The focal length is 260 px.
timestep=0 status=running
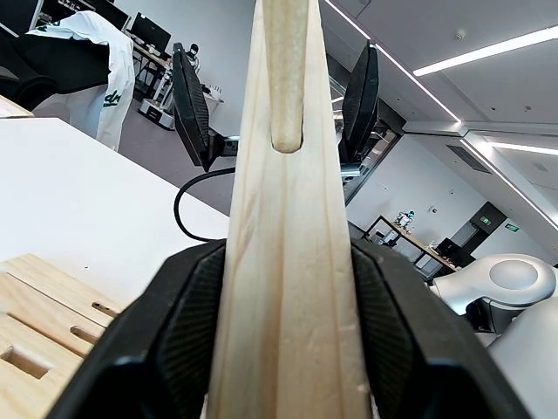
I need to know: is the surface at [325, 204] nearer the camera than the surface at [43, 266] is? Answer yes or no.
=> yes
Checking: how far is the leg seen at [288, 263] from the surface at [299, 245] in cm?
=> 0.7 cm
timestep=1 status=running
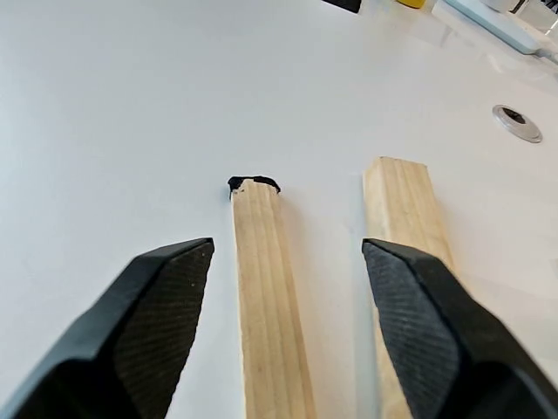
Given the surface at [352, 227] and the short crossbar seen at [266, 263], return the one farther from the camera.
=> the surface at [352, 227]
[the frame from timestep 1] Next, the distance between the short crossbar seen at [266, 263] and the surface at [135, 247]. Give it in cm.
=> 6.1 cm
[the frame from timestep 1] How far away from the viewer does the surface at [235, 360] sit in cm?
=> 10.9 cm
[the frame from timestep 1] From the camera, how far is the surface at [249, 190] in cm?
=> 14.7 cm
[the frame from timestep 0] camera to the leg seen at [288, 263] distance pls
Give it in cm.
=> 7.8 cm
